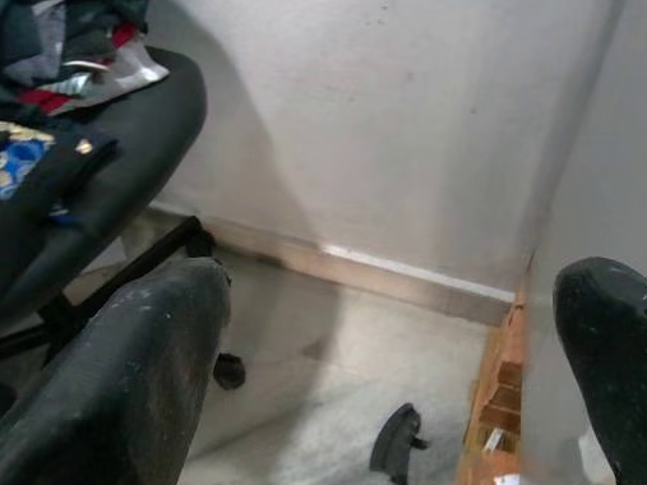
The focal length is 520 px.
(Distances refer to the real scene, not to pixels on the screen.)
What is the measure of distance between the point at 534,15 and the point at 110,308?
61.3 cm

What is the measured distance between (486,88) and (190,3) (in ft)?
1.35

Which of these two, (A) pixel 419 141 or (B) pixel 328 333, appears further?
(B) pixel 328 333

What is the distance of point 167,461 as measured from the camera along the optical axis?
0.08 metres

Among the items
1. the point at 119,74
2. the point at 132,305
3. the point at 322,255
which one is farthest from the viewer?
the point at 322,255

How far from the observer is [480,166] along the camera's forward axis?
2.366 ft

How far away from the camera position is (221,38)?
0.74 metres

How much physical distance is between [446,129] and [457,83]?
69 mm

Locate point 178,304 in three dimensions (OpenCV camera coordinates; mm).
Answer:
(-21, 9, 78)

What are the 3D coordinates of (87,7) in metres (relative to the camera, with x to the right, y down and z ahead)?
(-0.248, -0.248, 0.573)

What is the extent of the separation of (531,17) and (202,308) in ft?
1.97

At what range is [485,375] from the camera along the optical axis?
800 millimetres

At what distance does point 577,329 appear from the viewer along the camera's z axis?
88 millimetres

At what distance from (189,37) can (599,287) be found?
78.0 cm

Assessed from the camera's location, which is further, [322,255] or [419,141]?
[322,255]

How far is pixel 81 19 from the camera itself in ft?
1.87

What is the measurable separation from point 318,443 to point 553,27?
653 millimetres

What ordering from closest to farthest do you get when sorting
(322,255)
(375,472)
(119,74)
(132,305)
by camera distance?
(132,305), (119,74), (375,472), (322,255)

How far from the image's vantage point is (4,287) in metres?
0.46

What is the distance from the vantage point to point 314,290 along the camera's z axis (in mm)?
987

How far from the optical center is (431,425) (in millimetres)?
800

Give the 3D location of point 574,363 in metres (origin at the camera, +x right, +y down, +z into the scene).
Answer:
(0.046, 0.022, 0.091)
